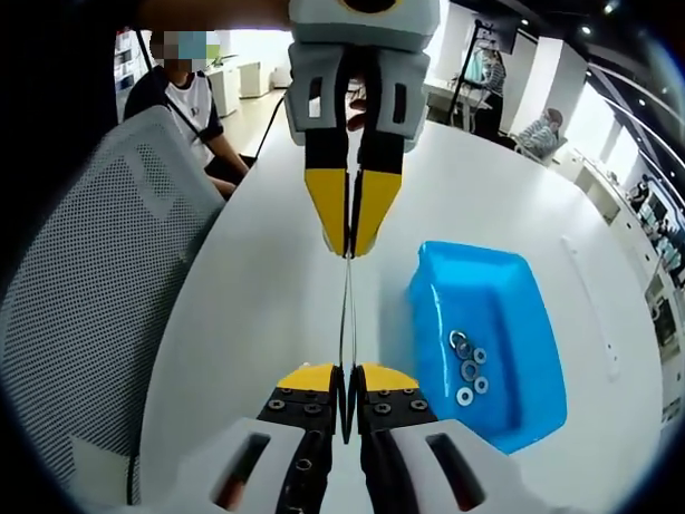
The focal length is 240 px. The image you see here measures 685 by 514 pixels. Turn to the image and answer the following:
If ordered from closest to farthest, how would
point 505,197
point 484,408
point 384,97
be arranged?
point 384,97, point 484,408, point 505,197

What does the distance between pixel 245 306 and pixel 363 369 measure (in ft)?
0.41

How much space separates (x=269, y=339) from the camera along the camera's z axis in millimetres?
171

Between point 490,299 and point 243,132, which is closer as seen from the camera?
point 490,299

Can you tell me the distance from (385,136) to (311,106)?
0.04 meters

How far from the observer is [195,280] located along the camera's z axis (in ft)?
0.64

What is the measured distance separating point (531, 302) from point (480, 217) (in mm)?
174

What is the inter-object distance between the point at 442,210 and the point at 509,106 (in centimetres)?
435.2

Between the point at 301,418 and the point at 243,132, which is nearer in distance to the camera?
the point at 301,418

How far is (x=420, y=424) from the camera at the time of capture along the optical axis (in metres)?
0.06

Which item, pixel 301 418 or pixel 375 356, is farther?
pixel 375 356

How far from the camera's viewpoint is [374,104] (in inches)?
4.21

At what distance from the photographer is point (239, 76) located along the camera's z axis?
240.1 centimetres

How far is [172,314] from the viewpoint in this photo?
16.9 centimetres

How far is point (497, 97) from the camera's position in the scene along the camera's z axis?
1.43 metres

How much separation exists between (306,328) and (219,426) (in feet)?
0.35

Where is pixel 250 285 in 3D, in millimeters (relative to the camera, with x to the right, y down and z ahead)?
(-83, 26, 200)

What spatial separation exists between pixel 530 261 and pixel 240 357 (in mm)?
369

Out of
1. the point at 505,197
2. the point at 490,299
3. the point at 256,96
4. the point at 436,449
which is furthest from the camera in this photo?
the point at 256,96

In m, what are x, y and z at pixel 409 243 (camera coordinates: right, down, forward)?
(0.074, -0.015, 0.252)

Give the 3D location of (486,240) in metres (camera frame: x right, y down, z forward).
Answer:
(0.193, -0.023, 0.273)

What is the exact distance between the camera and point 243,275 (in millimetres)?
205

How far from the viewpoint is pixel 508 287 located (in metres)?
0.20
